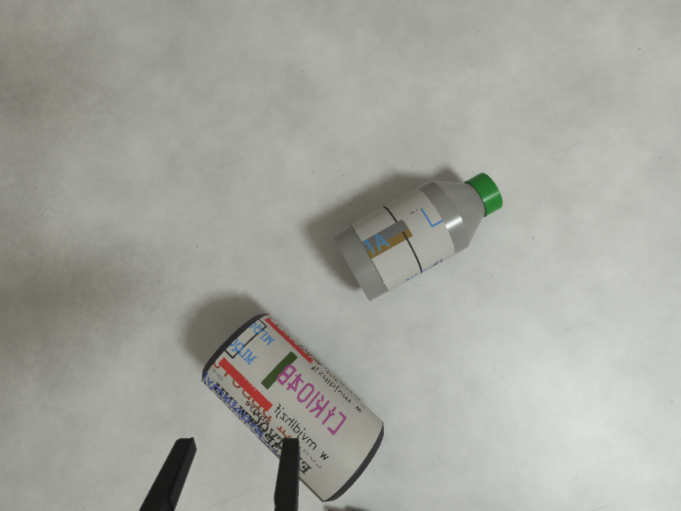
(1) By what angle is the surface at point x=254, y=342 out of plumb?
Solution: Approx. 53 deg.
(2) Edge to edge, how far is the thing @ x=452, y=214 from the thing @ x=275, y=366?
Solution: Approx. 57 millimeters.
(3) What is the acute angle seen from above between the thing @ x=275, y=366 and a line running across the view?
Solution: Approx. 42 deg.
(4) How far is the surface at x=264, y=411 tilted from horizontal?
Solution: Approx. 11 deg.
